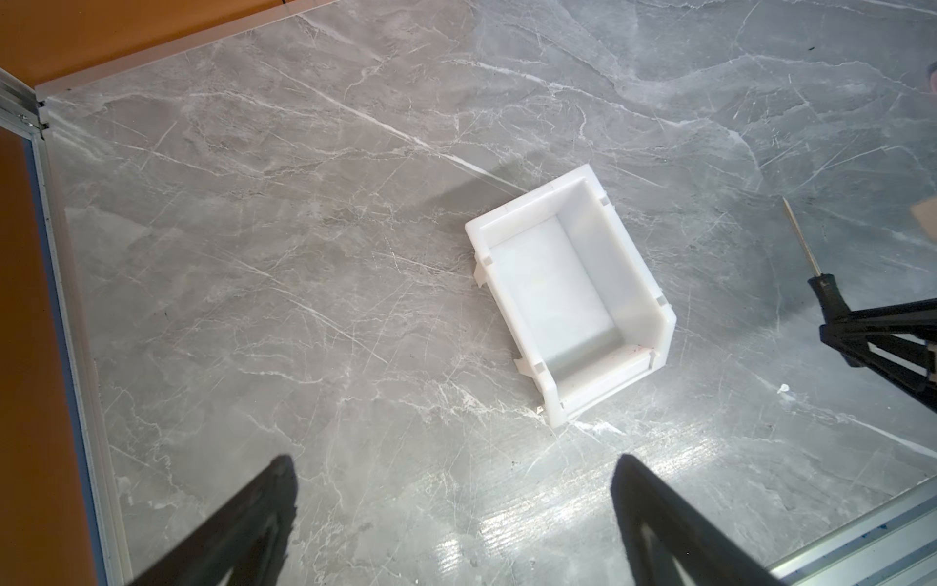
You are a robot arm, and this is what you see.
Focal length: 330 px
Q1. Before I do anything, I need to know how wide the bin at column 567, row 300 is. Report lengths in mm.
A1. 124

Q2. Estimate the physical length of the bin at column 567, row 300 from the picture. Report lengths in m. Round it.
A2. 0.18

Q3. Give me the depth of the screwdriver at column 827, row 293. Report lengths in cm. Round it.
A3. 28

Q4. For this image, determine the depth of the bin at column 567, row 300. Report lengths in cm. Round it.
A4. 34

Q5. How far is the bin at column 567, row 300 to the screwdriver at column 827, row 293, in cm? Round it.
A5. 21

